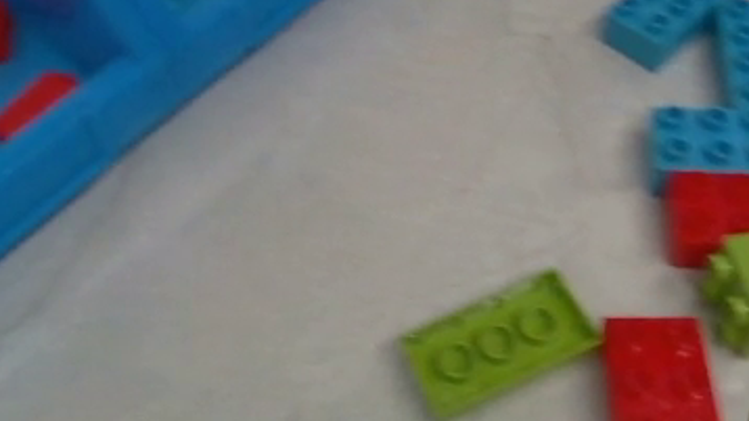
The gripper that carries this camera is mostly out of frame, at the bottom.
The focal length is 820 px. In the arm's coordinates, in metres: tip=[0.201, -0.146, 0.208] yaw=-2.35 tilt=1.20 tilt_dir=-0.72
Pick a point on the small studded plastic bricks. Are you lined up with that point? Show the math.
Small studded plastic bricks: at (668, 419)
Spot straight below the gripper: below the image
Offset right in the image ≈ 0.081 m
Offset up in the image ≈ 0.062 m
Image right, in the arm's axes = (cos(yaw), sin(yaw)) = (cos(-2.35), sin(-2.35)) = (-0.703, -0.711)
Image up, in the arm's axes = (-sin(yaw), cos(yaw)) = (0.711, -0.703)
Move = offset right × image right + offset up × image up = 0.081 × (-0.703, -0.711) + 0.062 × (0.711, -0.703) = (-0.013, -0.101) m
Goal = tip + move = (0.201, -0.146) + (-0.013, -0.101) = (0.188, -0.247) m
Length of the move = √((-0.013)² + (-0.101)²) = 0.102 m
Lined up (within 0.02 m)? 0.102 ≥ 0.02, so no
